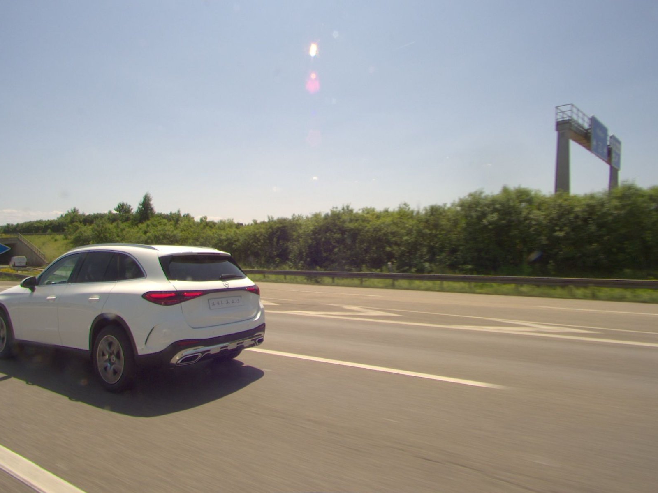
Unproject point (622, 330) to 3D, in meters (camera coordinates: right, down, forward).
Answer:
(6.18, 1.70, 8.75)

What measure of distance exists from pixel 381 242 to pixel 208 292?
83.0 feet

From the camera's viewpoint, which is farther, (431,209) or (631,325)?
(431,209)

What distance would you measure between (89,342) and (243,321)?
2.29m

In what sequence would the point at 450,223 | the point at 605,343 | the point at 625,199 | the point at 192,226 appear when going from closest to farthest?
the point at 605,343 < the point at 625,199 < the point at 450,223 < the point at 192,226

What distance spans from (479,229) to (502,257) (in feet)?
6.18

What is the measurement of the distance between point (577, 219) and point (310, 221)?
18.9 m

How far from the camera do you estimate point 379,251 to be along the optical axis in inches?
1065

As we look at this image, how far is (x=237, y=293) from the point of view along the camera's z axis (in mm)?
3735

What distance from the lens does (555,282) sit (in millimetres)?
16619

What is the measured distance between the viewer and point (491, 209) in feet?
71.6

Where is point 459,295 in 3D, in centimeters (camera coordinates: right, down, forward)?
(555, 200, 1744)

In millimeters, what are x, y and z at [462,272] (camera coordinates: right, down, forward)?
(7488, 1442, 23043)

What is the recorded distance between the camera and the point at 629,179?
18578 millimetres

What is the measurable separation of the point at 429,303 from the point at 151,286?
10.9 meters

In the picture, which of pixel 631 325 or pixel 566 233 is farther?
pixel 566 233

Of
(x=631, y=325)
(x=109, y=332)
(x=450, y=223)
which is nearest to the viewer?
(x=109, y=332)

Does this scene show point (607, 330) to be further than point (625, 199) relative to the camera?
No

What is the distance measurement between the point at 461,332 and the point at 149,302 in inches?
244

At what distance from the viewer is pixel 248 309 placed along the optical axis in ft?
12.2

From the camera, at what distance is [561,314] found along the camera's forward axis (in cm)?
1120

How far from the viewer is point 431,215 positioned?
1005 inches

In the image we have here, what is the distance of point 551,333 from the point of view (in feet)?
27.1
